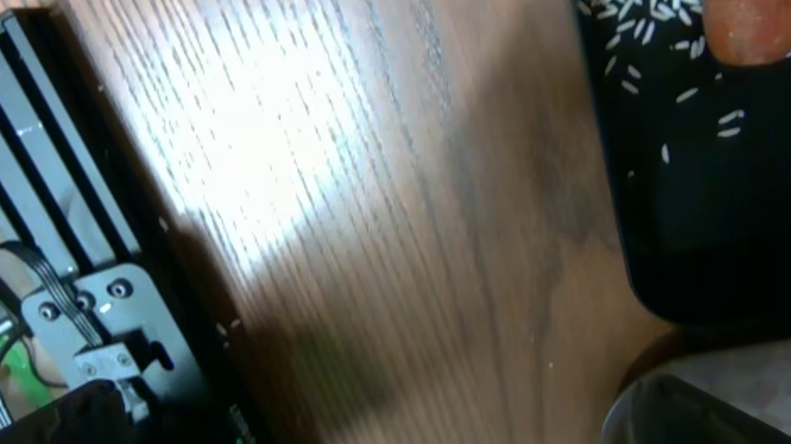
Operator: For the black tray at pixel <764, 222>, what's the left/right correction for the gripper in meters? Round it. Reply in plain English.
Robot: Roughly 0.15 m right.
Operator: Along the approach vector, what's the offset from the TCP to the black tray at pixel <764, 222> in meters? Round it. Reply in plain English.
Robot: 0.11 m along the approach axis.
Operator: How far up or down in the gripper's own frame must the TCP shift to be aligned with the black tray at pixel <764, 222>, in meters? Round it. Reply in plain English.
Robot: The gripper should go 0.02 m down.
